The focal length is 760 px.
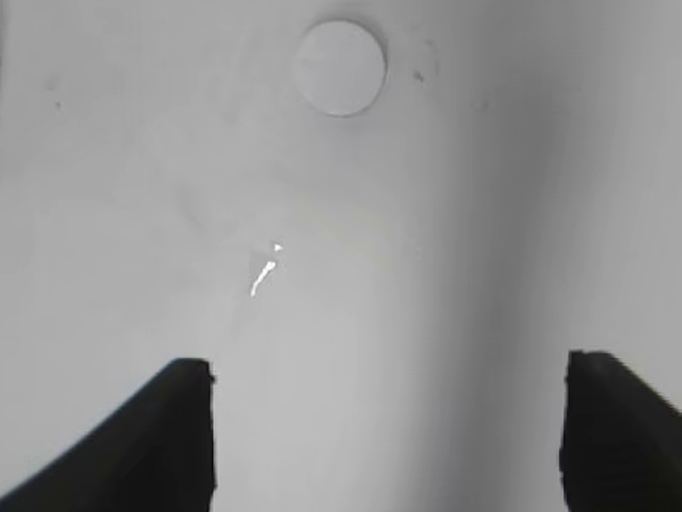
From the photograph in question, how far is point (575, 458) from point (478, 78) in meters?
0.247

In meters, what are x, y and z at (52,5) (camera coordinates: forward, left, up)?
(0.340, 0.123, 0.108)

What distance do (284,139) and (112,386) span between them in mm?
139

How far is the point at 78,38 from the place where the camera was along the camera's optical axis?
342 millimetres

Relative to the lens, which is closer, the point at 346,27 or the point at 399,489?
the point at 346,27

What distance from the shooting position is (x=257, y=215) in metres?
0.349

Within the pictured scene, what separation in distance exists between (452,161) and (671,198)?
101 mm

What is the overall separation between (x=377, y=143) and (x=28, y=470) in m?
0.222

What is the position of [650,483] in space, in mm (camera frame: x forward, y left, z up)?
(85, -35, -26)

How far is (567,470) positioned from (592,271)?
0.240 metres

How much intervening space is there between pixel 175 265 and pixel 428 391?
0.130 meters

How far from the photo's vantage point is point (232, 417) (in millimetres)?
363

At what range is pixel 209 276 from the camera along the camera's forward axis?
35.4cm

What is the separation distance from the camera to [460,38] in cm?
33.1

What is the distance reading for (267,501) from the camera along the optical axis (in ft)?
1.205

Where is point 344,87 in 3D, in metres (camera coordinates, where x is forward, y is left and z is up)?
(0.337, -0.002, 0.074)

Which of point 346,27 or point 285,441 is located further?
point 285,441

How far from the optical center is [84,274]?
1.172ft

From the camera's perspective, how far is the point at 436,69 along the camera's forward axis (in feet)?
1.094

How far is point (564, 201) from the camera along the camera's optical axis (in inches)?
13.33
